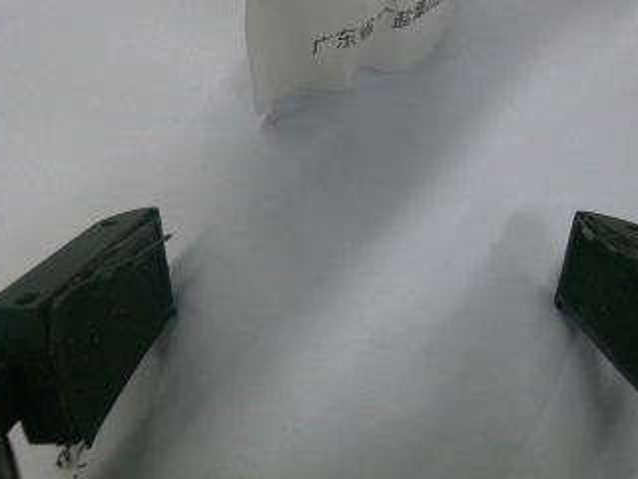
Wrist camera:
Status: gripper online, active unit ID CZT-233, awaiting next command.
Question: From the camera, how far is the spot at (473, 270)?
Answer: 10.1 cm

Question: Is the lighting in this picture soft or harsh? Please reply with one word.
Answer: Soft

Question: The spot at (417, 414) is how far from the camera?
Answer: 8.8 cm

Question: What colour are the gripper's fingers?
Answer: Very dark green or black

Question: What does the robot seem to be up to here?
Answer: Possibly reaching for a printed packet

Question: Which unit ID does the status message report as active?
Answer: The active unit ID is CZT-233.

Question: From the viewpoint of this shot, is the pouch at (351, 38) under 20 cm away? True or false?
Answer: true

